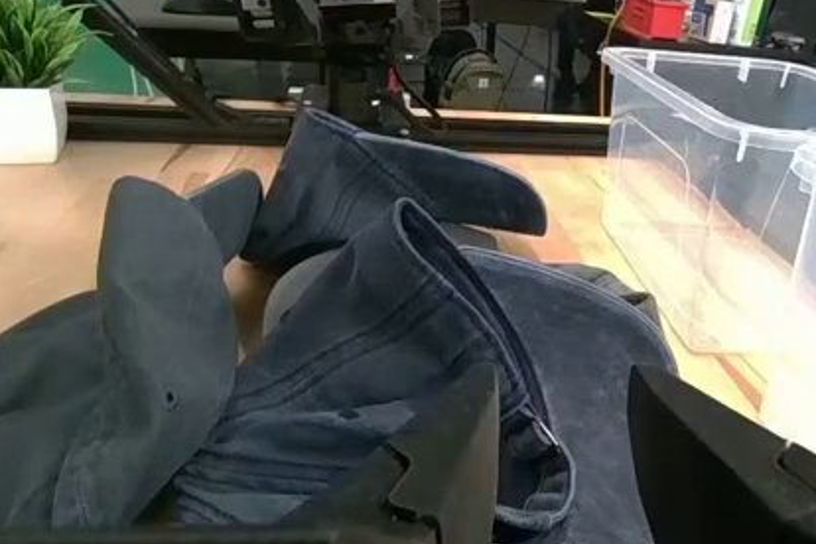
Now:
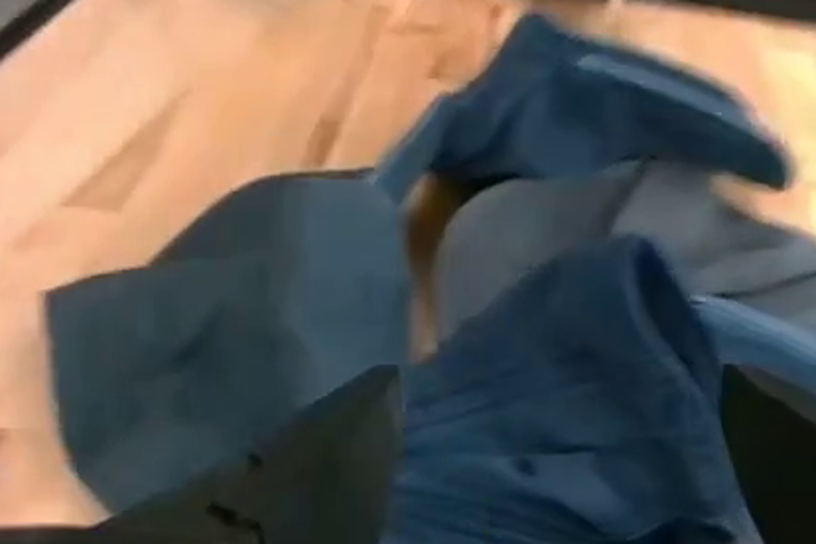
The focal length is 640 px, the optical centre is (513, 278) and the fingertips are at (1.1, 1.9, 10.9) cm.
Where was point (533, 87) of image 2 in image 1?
[323, 162]
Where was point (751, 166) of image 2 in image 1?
[519, 213]
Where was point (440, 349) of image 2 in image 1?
[262, 344]
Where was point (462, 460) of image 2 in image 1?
[291, 420]
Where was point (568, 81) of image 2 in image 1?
[352, 152]
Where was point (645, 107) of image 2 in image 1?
[420, 166]
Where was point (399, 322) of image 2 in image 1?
[223, 328]
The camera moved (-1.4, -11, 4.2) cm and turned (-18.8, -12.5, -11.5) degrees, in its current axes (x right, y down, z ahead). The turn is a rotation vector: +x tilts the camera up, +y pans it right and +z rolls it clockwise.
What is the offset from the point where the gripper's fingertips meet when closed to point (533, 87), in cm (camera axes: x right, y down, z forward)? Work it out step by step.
In image 1: (323, 162)
Lens distortion: small
With the camera's turn undone = (323, 162) rotated by (18.8, 12.5, 11.5) degrees = (505, -94)
Parallax in y = -94 - 87 = -181 px
Pixels from centre = -94 - 278 = -372 px
Depth = (focal length * move down - pixels from centre * move ahead) / parallax = (640 * (-11) - (-372) * 4.2) / (-181) = (-7040 - (-1562.4)) / (-181) = -5477.6 / (-181) = 30.3 cm
Right of the camera = (x - centre x) * depth / focal length = (533 - 513) * 30.3 / 640 = 0.9 cm
Down from the camera = (y - centre y) * depth / focal length = (87 - 278) * 30.3 / 640 = -9.0 cm
Offset = (right, down, depth) - fingertips = (0.9, -9.0, 30.3) - (1.1, 1.9, 10.9) = (-0.2, -10.9, 19.4) cm
If I closed now, would that point be between the fingertips? no
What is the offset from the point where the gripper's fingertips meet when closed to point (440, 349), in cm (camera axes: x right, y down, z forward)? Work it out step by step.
In image 1: (262, 344)
Lens distortion: small
With the camera's turn undone = (262, 344) rotated by (18.8, 12.5, 11.5) degrees = (421, 97)
Parallax in y = 97 - 349 = -252 px
Pixels from centre = 97 - 278 = -181 px
Depth = (focal length * move down - pixels from centre * move ahead) / parallax = (640 * (-11) - (-181) * 4.2) / (-252) = (-7040 - (-760.2)) / (-252) = -6279.8 / (-252) = 24.9 cm
Right of the camera = (x - centre x) * depth / focal length = (440 - 513) * 24.9 / 640 = -2.8 cm
Down from the camera = (y - centre y) * depth / focal length = (349 - 278) * 24.9 / 640 = 2.8 cm
Offset = (right, down, depth) - fingertips = (-2.8, 2.8, 24.9) - (1.1, 1.9, 10.9) = (-3.9, 0.9, 14.0) cm
If I closed now, would that point be between the fingertips? no
